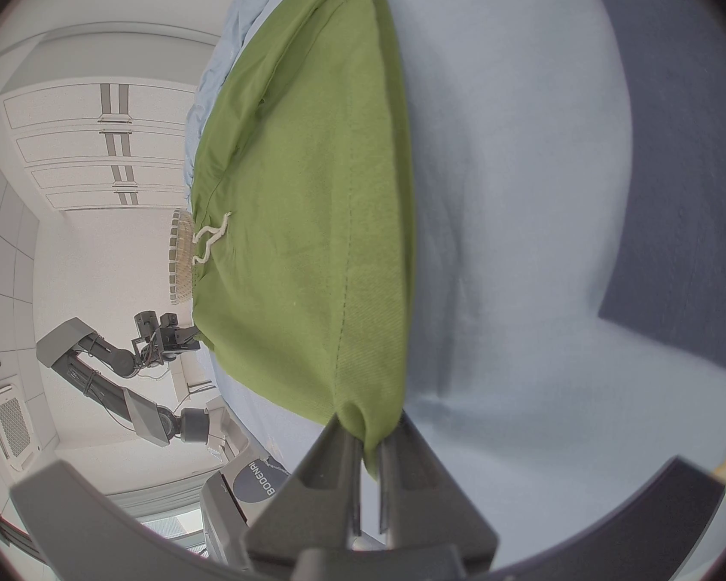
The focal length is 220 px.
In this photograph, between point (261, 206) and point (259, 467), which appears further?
point (259, 467)

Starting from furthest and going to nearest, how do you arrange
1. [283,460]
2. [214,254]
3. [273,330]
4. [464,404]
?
[214,254], [283,460], [273,330], [464,404]

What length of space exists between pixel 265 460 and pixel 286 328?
23.3cm

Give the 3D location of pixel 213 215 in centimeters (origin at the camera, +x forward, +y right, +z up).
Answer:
(26.7, -20.9, 10.5)

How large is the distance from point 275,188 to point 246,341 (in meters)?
0.129

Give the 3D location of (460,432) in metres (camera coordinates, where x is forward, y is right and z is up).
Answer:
(0.071, 0.037, -0.053)

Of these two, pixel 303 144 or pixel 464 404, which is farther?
pixel 303 144

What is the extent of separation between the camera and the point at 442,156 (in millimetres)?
67

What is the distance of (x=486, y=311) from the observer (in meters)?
0.064

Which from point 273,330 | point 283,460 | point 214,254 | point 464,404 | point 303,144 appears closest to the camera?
point 464,404

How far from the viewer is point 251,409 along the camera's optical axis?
0.852ft

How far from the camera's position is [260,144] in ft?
0.543

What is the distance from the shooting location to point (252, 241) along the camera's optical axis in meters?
0.182

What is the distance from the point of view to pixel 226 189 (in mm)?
233

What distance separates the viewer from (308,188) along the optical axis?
0.119m

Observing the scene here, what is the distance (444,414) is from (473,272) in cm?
5.4

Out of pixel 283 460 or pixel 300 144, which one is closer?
pixel 300 144

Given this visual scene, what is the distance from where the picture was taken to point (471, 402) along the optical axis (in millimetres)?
68

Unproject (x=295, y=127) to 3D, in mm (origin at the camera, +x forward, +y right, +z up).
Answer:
(125, -45, 109)

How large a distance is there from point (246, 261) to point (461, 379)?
0.198 m

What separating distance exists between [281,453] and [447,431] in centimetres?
22.3

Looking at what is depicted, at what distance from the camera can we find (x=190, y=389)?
2557 mm
